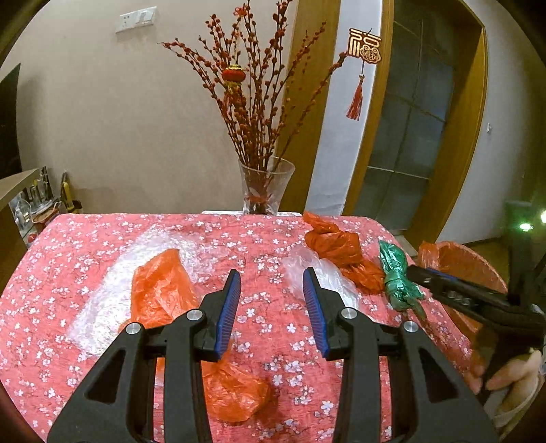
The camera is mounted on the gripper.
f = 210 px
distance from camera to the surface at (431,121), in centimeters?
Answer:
roughly 106.0 cm
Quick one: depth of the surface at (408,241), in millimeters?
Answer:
roughly 1584 mm
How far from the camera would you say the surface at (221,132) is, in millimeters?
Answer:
roughly 717 mm
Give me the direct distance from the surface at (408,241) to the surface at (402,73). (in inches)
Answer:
roughly 53.7 in
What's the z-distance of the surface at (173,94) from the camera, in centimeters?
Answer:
roughly 59.5 cm
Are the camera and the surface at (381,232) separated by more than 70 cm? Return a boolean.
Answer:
false
